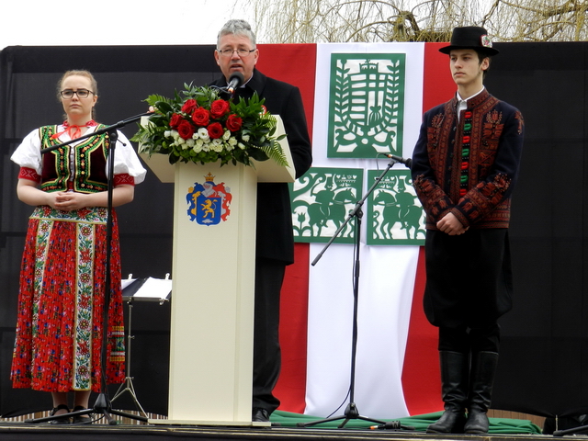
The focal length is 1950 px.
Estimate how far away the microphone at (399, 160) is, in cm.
870.0
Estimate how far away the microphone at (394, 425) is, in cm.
872.0
